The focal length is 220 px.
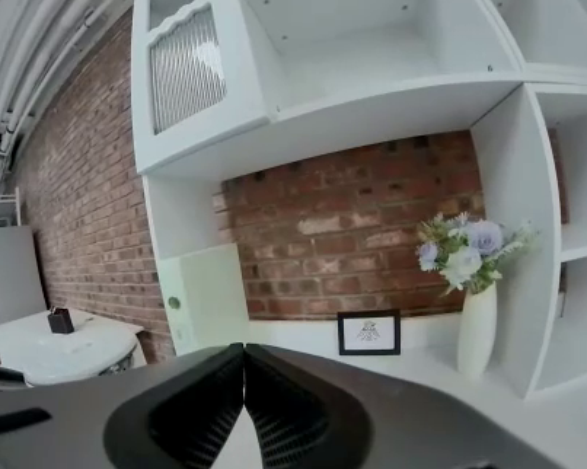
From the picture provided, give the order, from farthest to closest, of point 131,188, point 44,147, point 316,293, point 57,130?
1. point 44,147
2. point 57,130
3. point 131,188
4. point 316,293

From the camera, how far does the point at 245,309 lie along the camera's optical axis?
2.046ft

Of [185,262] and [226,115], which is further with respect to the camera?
[185,262]

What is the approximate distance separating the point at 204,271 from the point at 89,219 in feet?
3.690

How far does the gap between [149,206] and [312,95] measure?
49.6 cm

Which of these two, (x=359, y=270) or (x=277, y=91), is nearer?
(x=277, y=91)

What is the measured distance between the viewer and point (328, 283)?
0.659 meters

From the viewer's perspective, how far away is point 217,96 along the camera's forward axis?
0.328 m

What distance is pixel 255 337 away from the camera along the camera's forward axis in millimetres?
638

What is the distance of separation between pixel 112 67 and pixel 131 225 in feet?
3.187

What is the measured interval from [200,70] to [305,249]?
0.525 m

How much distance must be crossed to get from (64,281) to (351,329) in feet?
6.669

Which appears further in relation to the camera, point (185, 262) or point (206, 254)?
point (206, 254)

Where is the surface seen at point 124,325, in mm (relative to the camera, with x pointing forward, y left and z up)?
(872, 853, -482)

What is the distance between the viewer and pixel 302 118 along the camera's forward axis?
12.95 inches

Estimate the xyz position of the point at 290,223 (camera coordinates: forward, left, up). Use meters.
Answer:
(0.668, 0.008, 0.033)

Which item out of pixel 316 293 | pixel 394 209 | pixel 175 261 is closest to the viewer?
pixel 175 261

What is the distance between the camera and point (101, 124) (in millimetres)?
864

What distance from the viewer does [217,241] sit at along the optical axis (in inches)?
25.25

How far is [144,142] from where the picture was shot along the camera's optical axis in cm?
36.9

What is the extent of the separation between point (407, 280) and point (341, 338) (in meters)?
0.243

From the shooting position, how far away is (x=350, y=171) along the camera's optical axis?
61.3 centimetres

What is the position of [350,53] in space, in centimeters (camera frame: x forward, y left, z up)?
(50.5, -17.3, 47.9)
